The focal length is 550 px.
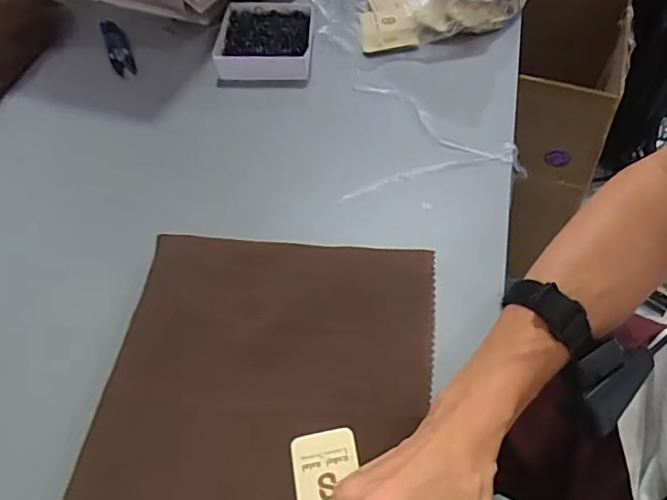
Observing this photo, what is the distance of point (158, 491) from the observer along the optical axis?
359mm

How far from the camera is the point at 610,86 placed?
3.095 feet

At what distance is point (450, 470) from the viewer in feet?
0.96

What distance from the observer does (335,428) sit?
1.222 ft

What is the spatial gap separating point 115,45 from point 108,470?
0.48m

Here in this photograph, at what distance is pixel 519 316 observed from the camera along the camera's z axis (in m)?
0.34

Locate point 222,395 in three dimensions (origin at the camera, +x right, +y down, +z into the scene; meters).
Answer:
(-0.073, 0.100, 0.398)

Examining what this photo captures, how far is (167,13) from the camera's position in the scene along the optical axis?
0.70m

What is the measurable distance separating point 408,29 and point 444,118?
15.0 centimetres

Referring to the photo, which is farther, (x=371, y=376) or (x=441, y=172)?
(x=441, y=172)

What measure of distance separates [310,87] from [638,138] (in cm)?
101.9

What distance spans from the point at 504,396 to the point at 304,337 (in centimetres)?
15.9

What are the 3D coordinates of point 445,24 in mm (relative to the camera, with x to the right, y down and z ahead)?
(131, -258, 626)

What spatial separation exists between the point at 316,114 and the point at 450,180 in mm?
162

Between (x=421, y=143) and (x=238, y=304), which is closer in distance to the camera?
(x=238, y=304)

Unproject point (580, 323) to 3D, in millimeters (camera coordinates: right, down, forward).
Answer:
(156, 46, 328)

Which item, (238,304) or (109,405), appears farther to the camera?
(238,304)

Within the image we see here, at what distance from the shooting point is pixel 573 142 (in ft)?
3.03

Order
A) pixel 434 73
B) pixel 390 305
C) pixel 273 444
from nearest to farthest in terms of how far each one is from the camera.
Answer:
pixel 273 444, pixel 390 305, pixel 434 73

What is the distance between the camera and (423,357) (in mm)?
392

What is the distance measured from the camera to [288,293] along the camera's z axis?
17.28 inches

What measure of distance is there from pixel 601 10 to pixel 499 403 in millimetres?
1091

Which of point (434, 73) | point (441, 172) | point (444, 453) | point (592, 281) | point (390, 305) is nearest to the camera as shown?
point (444, 453)
